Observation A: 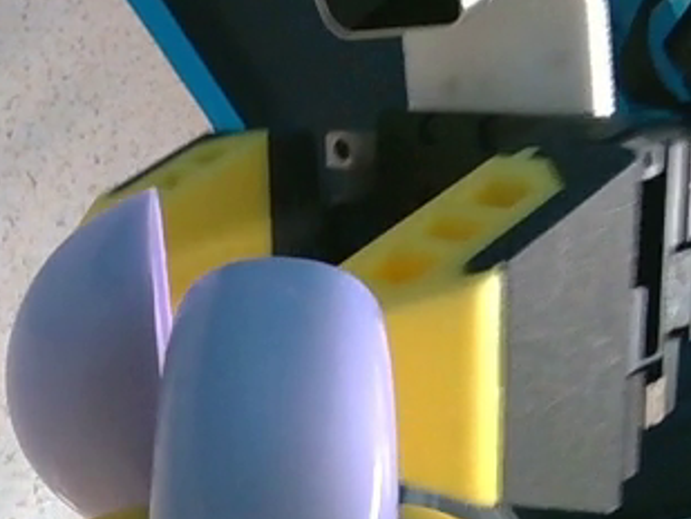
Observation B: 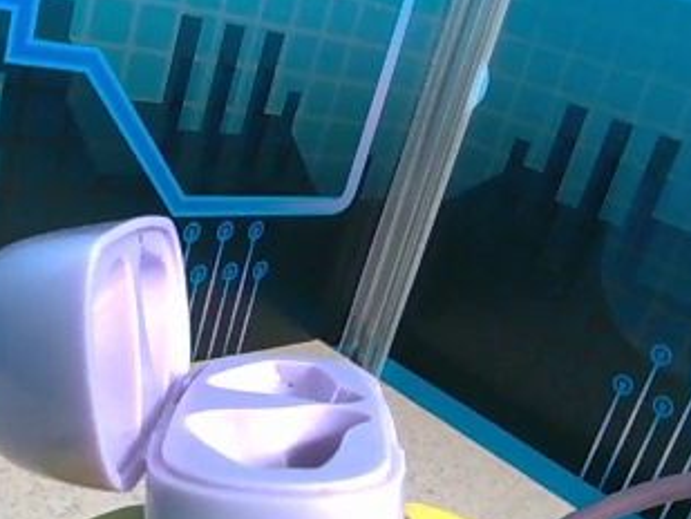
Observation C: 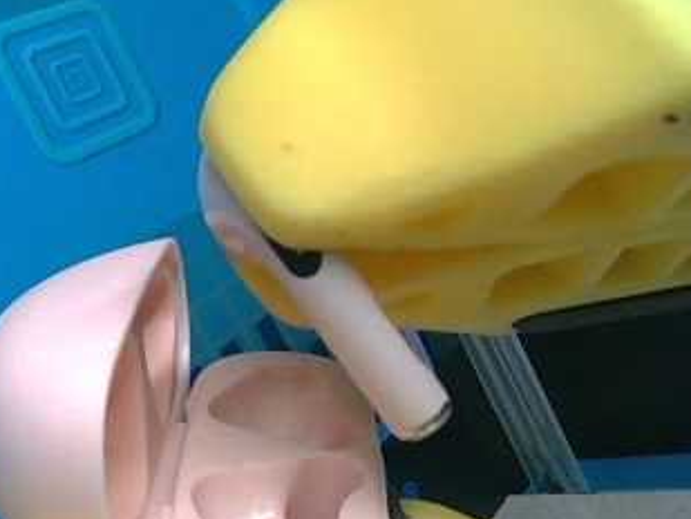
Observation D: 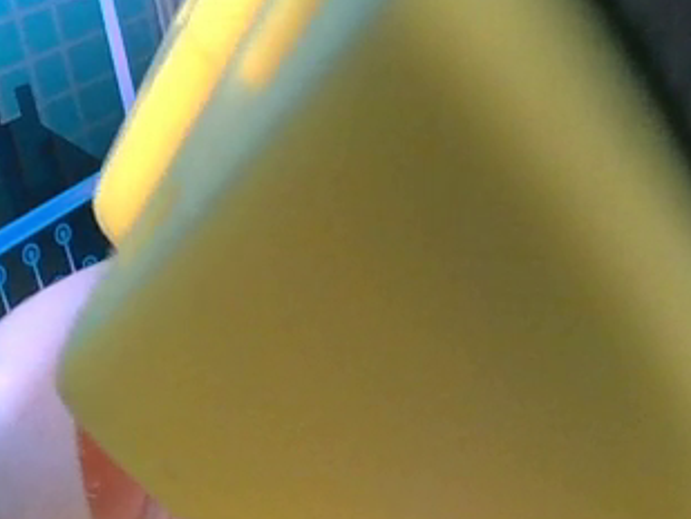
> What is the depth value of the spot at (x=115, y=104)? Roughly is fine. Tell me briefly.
Around 0.73 m.
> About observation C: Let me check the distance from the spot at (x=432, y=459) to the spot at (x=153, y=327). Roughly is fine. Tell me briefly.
I get 0.76 m.
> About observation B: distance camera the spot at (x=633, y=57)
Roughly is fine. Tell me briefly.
About 0.76 m from the camera.
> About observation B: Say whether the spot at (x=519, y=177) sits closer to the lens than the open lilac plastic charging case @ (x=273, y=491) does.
no
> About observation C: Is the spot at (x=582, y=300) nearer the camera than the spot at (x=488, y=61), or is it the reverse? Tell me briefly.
The closer one is the spot at (x=488, y=61).
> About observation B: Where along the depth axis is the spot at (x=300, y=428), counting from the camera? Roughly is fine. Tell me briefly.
Maybe 0.07 m.
